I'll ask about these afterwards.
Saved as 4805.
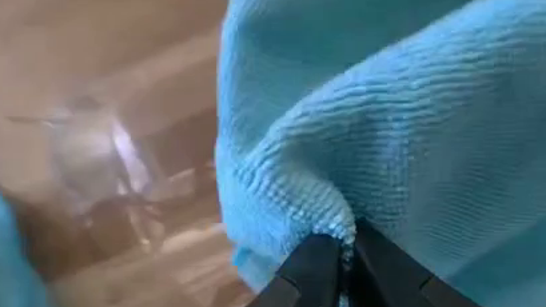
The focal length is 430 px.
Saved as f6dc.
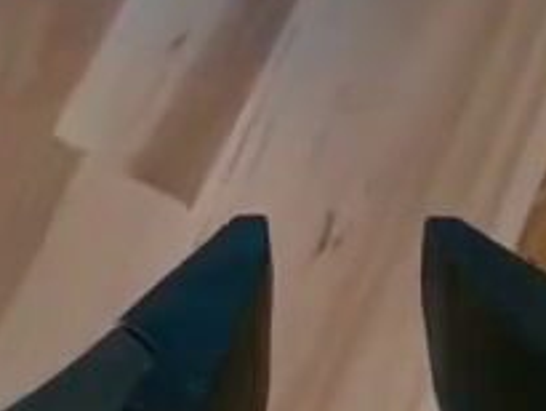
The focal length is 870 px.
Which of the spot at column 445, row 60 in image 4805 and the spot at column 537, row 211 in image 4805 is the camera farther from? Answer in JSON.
{"result": "spot at column 537, row 211 in image 4805"}
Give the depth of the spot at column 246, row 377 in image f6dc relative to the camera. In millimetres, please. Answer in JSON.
{"result_mm": 82}
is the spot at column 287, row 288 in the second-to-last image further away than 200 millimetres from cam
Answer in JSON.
{"result": false}
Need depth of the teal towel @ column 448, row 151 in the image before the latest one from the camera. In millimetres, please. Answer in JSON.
{"result_mm": 102}
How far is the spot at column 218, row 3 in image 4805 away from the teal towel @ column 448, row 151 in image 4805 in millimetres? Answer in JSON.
{"result_mm": 124}
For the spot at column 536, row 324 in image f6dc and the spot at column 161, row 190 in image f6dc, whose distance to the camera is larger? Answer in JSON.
{"result": "spot at column 161, row 190 in image f6dc"}
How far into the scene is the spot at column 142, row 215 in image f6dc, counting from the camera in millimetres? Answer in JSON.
{"result_mm": 239}
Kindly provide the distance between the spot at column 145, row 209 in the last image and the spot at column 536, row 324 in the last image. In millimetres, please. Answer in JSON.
{"result_mm": 173}
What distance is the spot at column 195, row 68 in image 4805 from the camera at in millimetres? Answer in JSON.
{"result_mm": 189}
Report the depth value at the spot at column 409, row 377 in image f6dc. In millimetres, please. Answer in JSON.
{"result_mm": 244}
